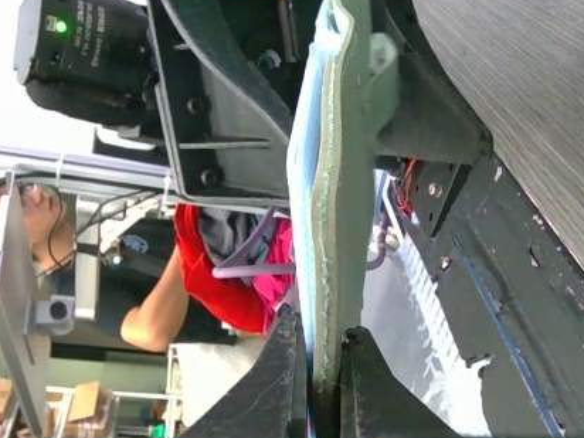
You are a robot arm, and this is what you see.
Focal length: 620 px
Is the spot at (81, 109) at a shallower depth than the spot at (552, 305)? Format: JSON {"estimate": false}
Is the spot at (114, 217) at a shallower depth than the spot at (420, 57)? Format: JSON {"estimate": false}
Is the spot at (380, 340) at a shallower depth than the spot at (311, 386)? Format: JSON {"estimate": false}
Camera-to-spot at (346, 119) range? I need it in millimetres. A rough figure will do. Format: JSON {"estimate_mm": 119}
